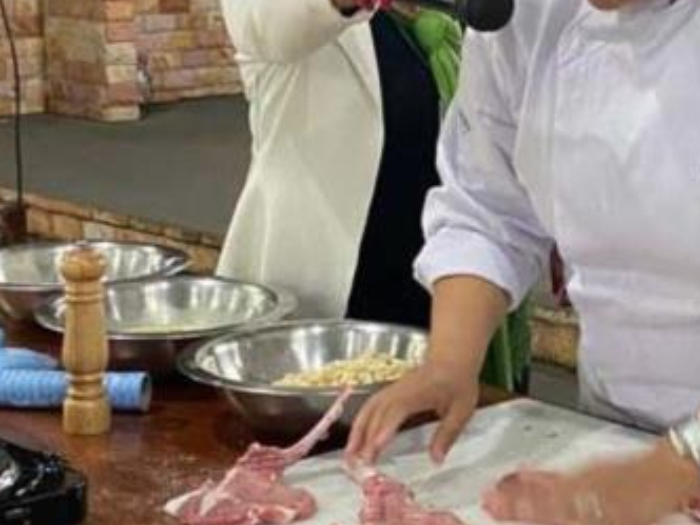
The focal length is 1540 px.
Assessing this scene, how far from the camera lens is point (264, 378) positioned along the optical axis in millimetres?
1746

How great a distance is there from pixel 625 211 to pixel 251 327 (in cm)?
51

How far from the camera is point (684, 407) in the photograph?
1523mm

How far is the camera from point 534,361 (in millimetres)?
4048

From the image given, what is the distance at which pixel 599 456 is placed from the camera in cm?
147

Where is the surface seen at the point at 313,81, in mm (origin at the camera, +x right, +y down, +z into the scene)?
(-49, -242, 2062)

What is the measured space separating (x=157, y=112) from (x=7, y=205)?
228 cm

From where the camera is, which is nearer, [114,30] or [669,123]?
[669,123]

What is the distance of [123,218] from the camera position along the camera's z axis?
5045mm

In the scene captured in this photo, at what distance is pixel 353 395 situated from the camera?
1545mm

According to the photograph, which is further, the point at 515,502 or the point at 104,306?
the point at 104,306

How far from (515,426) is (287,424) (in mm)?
232

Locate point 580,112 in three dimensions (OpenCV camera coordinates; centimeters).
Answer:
(23, -15, 150)

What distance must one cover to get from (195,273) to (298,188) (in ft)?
0.61

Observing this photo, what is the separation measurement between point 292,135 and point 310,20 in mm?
281

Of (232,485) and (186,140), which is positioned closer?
(232,485)

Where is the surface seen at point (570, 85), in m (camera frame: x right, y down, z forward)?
(0.22, -0.18, 1.52)

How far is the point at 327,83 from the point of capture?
6.77 feet

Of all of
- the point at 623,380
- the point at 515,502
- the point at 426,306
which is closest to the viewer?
the point at 515,502

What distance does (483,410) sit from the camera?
5.38 ft

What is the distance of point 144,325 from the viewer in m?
1.94

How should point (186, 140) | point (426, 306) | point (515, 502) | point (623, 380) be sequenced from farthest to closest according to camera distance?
point (186, 140) → point (426, 306) → point (623, 380) → point (515, 502)

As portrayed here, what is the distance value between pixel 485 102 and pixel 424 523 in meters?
0.53
